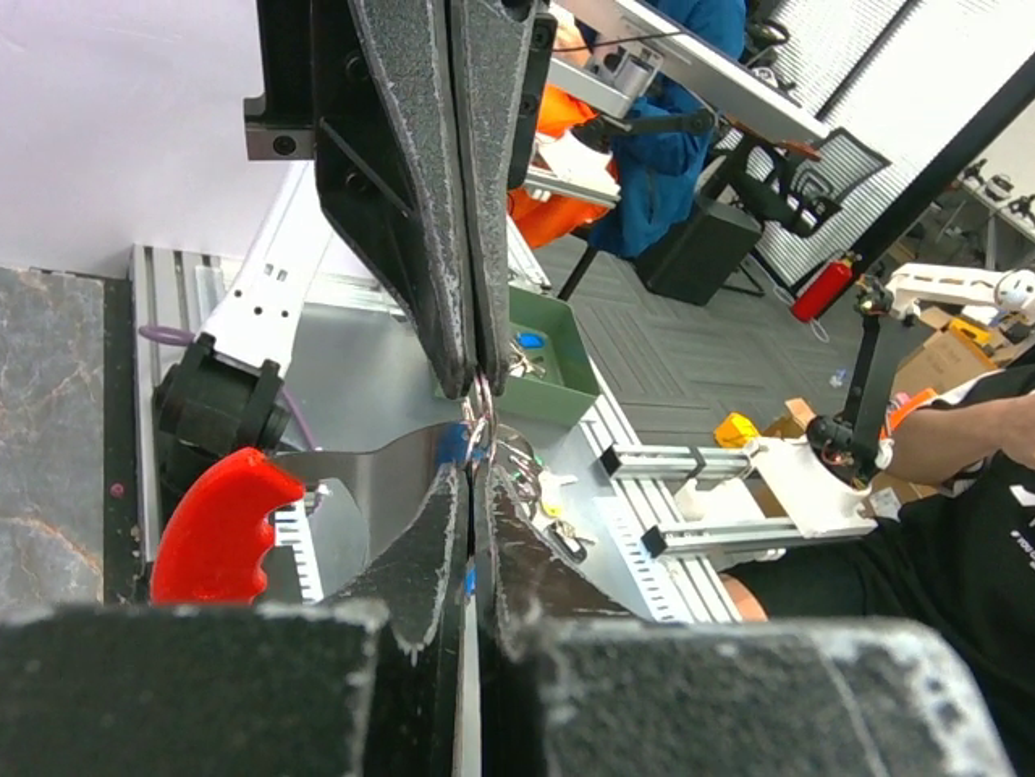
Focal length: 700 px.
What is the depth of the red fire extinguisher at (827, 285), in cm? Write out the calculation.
Actual size ≈ 41.1 cm
Endpoints: (796, 317), (853, 260)
Size in the image = sqrt((853 - 796)^2 + (317 - 260)^2) = 81 px
Distance from the camera = focal length * actual size / size in the image = 700 * 41.1 / 81 = 355.2 cm
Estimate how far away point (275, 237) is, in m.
0.497
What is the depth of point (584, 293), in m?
2.900
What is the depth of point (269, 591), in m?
0.540
